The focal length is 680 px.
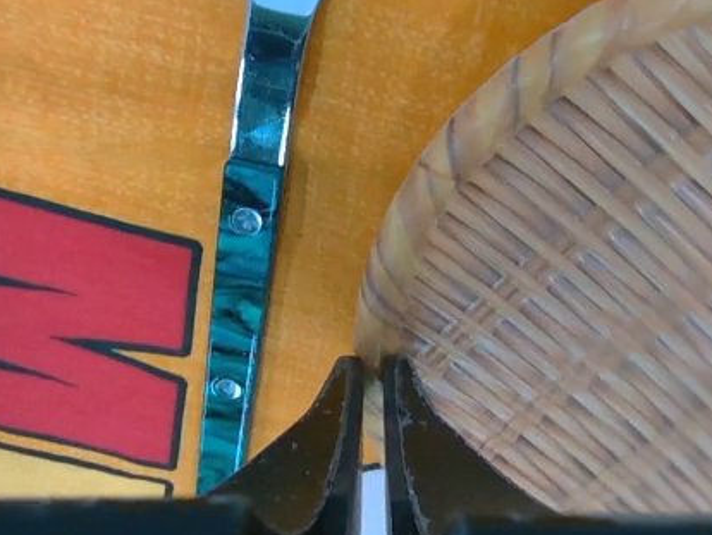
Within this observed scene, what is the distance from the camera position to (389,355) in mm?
142

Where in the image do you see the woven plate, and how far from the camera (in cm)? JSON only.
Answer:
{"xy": [704, 236], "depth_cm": 13.2}

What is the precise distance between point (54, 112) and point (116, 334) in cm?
5.6

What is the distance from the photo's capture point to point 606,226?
0.133 metres

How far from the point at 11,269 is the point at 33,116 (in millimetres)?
40

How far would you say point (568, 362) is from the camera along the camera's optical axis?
0.149 meters

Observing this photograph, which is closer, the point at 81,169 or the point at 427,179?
the point at 427,179

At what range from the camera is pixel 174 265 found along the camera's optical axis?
0.519 feet

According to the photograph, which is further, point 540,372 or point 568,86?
point 540,372

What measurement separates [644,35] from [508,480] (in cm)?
7.8

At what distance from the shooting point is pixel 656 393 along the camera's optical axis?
5.88 inches

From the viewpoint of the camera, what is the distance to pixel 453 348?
0.149 metres

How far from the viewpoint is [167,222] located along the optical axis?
0.504ft

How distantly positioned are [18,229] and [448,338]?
101 millimetres

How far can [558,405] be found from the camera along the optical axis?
153mm

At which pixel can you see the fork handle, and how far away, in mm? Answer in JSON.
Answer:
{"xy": [236, 305], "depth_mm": 155}

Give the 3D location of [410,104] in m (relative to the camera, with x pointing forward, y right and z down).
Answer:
(0.134, 0.011, -0.032)

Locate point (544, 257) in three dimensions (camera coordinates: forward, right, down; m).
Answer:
(0.138, 0.039, -0.002)

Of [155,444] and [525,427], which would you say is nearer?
[525,427]
